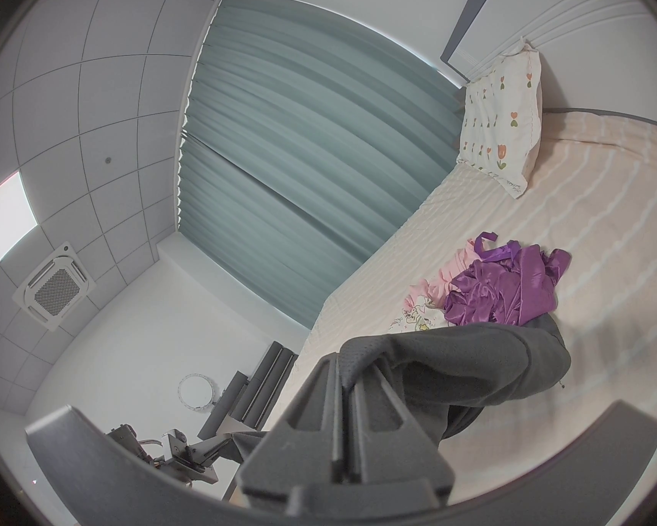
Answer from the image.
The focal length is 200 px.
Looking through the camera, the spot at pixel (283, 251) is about 2.30m away.
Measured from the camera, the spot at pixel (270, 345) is 2.87m away.
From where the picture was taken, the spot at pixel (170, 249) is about 2.68m away.
